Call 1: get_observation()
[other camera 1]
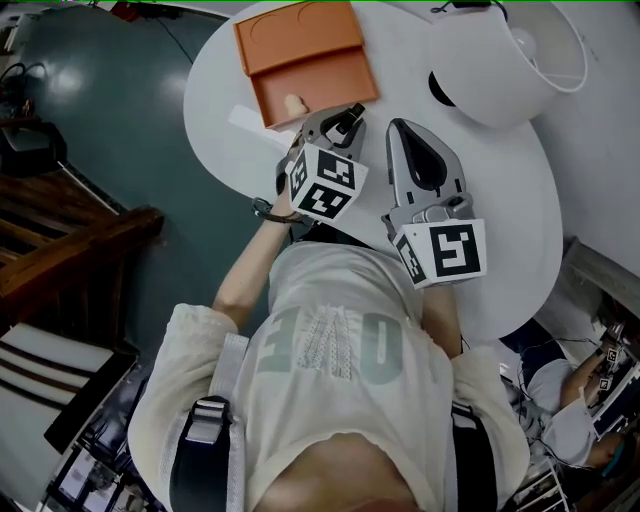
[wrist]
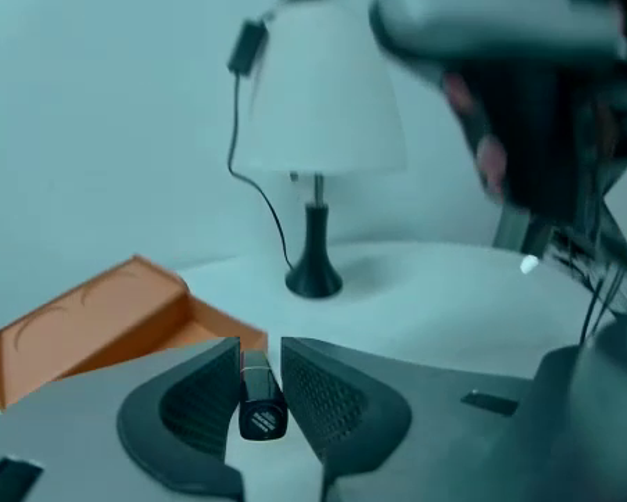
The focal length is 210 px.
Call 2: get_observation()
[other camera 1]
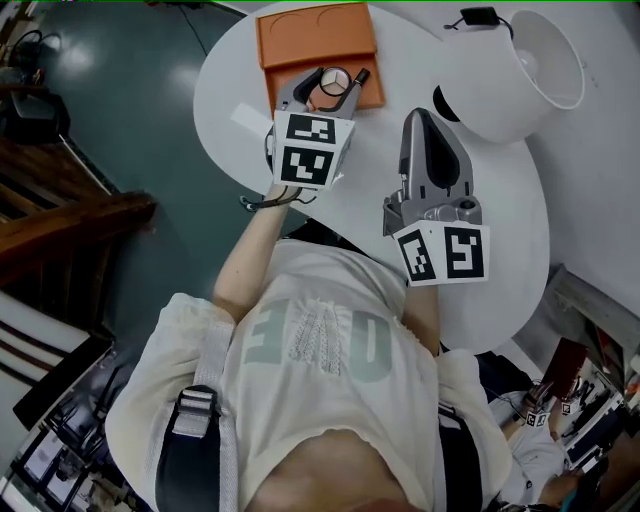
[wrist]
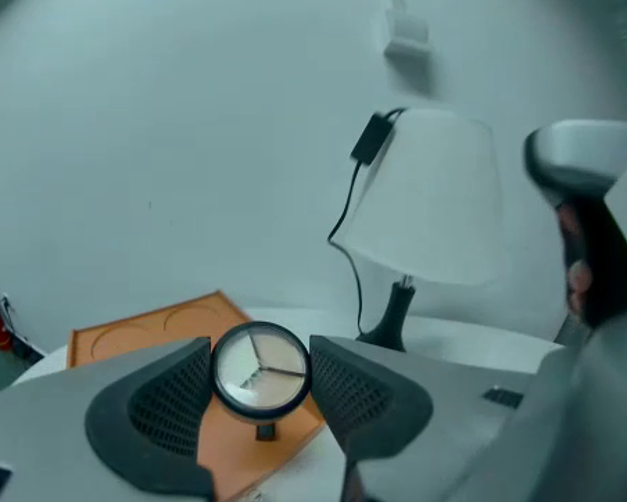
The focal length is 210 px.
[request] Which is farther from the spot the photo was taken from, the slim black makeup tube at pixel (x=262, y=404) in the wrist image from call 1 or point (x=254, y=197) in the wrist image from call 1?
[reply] point (x=254, y=197) in the wrist image from call 1
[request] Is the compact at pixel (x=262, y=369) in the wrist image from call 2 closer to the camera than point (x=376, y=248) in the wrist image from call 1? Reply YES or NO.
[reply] YES
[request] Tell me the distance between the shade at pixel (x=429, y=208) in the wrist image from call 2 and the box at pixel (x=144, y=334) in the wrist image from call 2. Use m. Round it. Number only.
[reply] 0.36
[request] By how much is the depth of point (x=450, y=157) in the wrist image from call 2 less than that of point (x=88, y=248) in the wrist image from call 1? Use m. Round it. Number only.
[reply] 0.08
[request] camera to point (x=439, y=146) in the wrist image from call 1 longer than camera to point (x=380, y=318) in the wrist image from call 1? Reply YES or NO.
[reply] YES
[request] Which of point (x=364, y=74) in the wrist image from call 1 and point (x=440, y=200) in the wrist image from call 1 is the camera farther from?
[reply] point (x=440, y=200) in the wrist image from call 1
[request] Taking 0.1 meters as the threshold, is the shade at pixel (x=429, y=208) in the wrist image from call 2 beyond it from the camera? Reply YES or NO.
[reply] YES
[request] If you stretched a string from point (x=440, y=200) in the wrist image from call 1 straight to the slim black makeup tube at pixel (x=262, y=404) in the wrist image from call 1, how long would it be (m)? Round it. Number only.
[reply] 0.68
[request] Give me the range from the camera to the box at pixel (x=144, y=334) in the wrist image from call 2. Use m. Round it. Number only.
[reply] 0.21
